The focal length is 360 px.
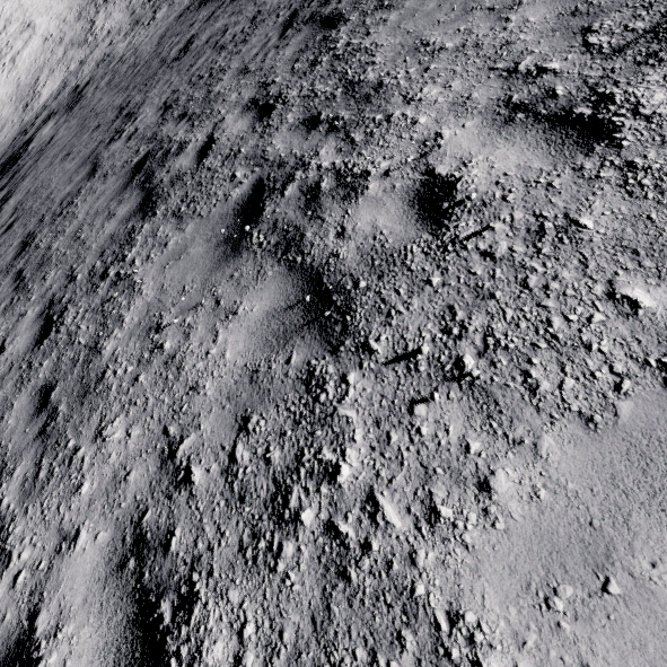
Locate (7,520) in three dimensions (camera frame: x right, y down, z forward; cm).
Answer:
(-259, 149, 284)

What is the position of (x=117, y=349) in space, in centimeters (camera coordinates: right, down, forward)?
(-208, 16, 349)

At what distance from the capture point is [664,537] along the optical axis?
1.30 meters

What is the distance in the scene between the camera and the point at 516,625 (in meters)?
1.33

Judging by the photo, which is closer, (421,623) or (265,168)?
(421,623)

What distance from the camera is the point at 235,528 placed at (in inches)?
79.3

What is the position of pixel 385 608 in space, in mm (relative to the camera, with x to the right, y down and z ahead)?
(225, 1193, 1530)

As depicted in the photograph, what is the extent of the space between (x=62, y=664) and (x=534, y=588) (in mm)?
2553

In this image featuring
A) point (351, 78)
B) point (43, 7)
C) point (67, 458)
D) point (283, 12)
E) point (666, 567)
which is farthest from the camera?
point (43, 7)

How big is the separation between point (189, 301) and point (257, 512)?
2115 millimetres

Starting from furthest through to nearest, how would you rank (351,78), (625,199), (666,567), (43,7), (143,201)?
(43,7) → (143,201) → (351,78) → (625,199) → (666,567)

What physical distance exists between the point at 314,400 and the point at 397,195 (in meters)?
1.77

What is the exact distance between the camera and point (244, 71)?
6.69m

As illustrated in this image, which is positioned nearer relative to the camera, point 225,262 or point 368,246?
point 368,246

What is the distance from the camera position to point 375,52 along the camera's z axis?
450 centimetres

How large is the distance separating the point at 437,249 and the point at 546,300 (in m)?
0.77

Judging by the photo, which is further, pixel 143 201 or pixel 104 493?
pixel 143 201

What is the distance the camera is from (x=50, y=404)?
3495 millimetres

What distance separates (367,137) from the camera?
11.7 feet

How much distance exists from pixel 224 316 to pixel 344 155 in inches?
77.3

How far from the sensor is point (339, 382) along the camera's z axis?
223 centimetres

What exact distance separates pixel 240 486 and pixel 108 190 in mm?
6703

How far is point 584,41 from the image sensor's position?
2972mm
